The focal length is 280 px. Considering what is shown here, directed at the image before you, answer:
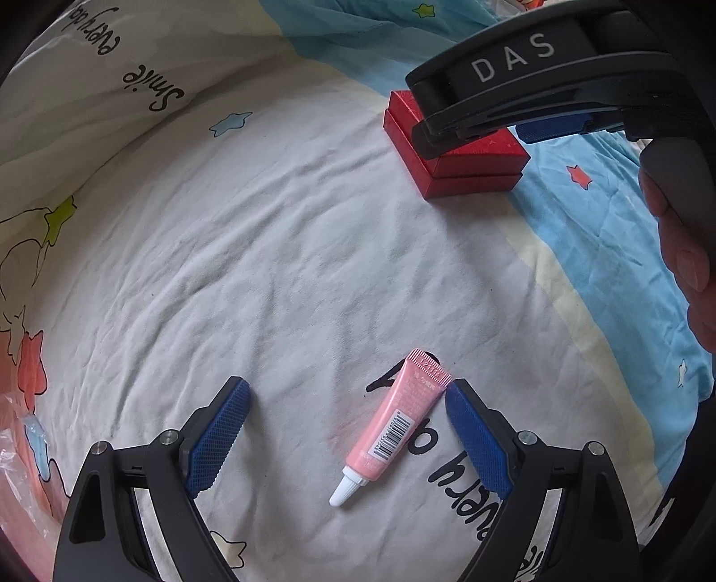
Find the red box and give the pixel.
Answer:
[452,170]

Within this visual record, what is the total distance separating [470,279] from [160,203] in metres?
0.20

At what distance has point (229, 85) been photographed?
18.2 centimetres

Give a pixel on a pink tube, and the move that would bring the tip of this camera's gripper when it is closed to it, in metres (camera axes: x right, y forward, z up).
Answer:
[394, 421], offset (0.019, -0.029, -0.011)

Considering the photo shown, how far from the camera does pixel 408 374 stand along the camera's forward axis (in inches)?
4.42

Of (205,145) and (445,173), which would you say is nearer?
(445,173)

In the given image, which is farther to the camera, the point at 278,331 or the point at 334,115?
the point at 334,115

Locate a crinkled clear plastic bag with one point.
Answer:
(14,452)

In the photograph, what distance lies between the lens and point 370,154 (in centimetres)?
15.3

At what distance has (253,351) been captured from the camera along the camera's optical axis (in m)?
0.12

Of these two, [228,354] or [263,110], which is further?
[263,110]

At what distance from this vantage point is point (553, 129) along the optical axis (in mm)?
103

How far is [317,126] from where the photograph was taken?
6.35 inches

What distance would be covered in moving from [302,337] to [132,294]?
110mm

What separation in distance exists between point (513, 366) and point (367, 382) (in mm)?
74

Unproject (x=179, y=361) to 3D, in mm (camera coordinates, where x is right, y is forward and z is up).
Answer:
(-84, 118, -28)

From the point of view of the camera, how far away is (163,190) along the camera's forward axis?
149 millimetres

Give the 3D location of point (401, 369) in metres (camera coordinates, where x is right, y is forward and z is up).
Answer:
(0.023, 0.115, -0.027)

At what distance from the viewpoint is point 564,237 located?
138 millimetres

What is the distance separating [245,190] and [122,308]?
4.12 inches
